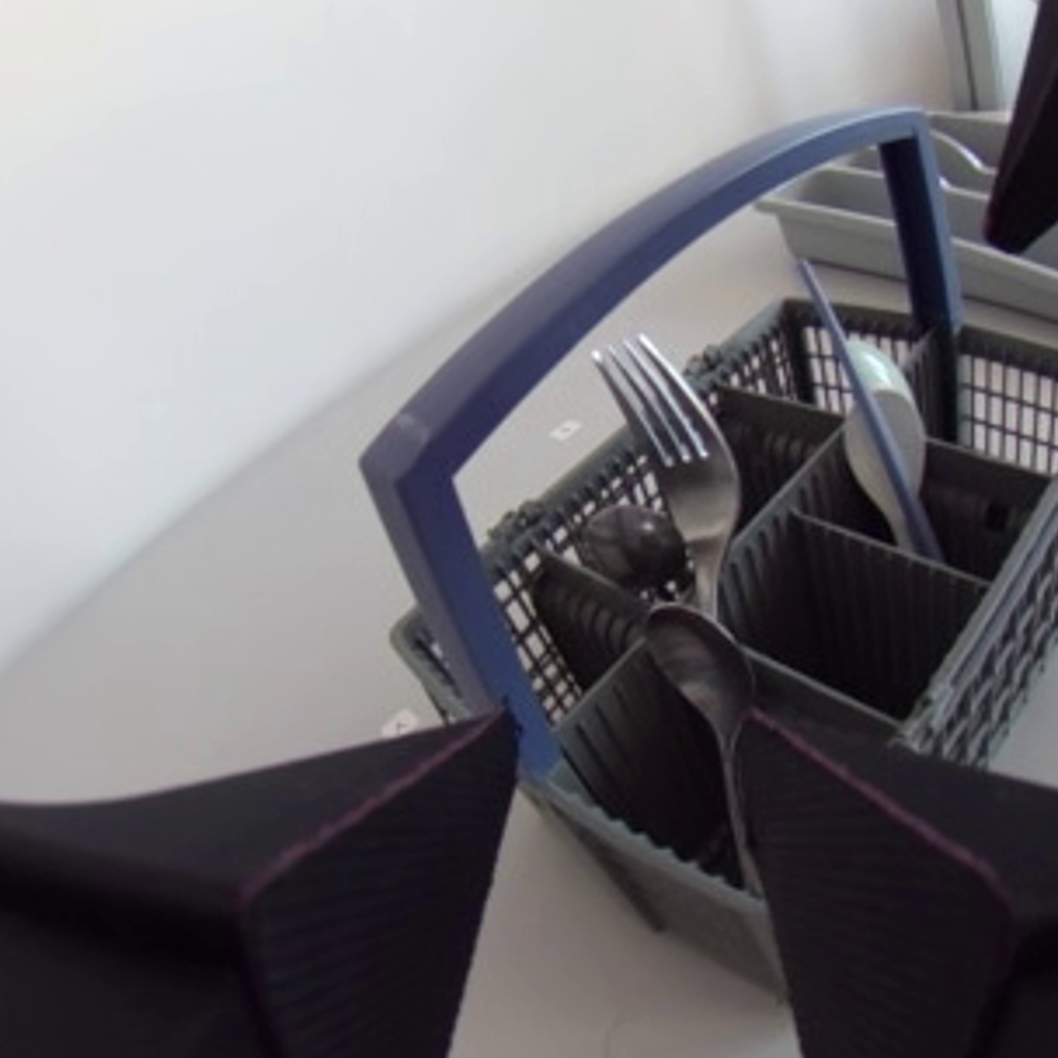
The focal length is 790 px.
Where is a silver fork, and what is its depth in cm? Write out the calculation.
Pixel: (669, 419)
Opposite edges: (635, 339), (723, 555)
Span in the image = sqrt((723 - 635)^2 + (555 - 339)^2) = 233 px
Physical span ≈ 6.2 cm
Distance = focal length * physical span / span in the image = 790 * 6.2 / 233 = 21.0 cm
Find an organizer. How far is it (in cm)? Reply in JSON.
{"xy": [892, 638], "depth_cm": 23.6}
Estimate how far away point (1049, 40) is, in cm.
13.0
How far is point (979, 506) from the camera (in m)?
0.241
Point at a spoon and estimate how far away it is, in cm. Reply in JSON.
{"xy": [694, 649], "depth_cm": 19.6}
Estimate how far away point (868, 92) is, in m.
1.054
